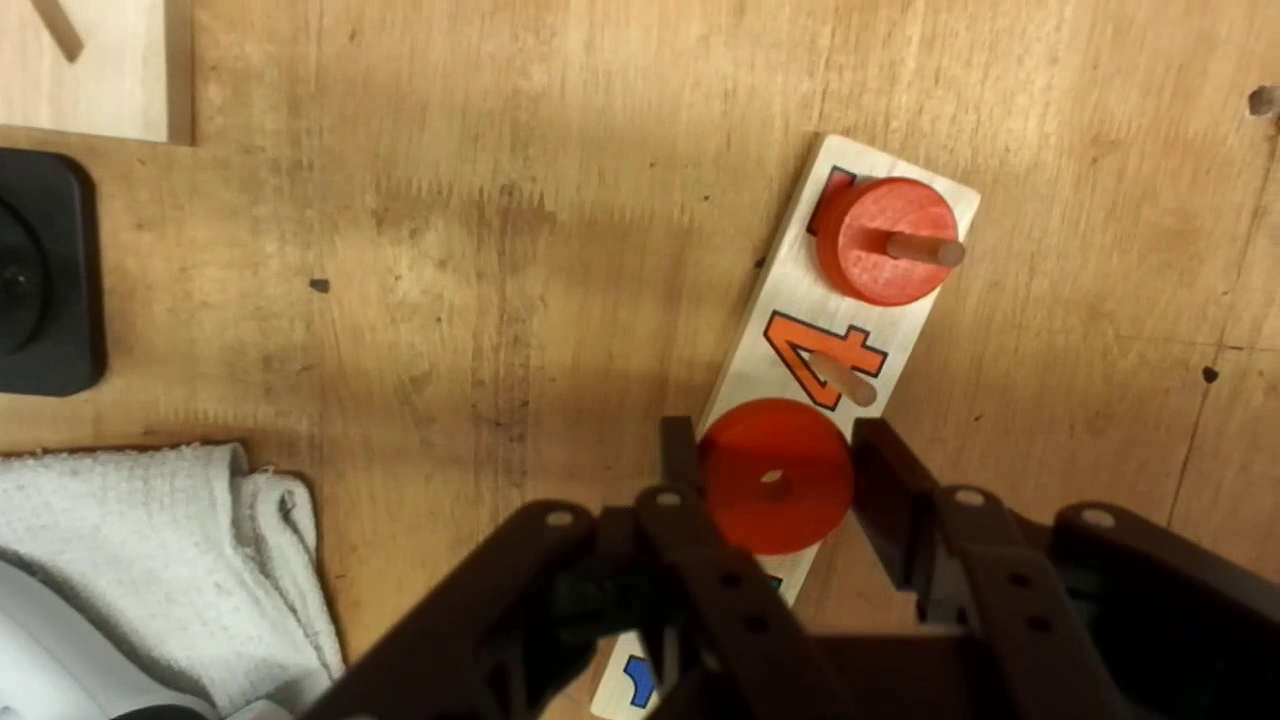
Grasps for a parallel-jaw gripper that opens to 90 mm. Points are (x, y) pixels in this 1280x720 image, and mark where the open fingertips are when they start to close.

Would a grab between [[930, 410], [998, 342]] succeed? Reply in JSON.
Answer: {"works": false, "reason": "misses"}

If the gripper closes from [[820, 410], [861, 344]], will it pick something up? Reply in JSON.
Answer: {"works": true}

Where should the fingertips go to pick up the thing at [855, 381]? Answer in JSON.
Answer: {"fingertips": [[812, 414], [875, 343]]}

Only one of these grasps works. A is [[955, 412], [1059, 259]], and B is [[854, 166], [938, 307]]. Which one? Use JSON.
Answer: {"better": "B", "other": "misses"}

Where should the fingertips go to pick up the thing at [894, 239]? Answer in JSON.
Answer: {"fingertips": [[858, 339], [926, 140]]}

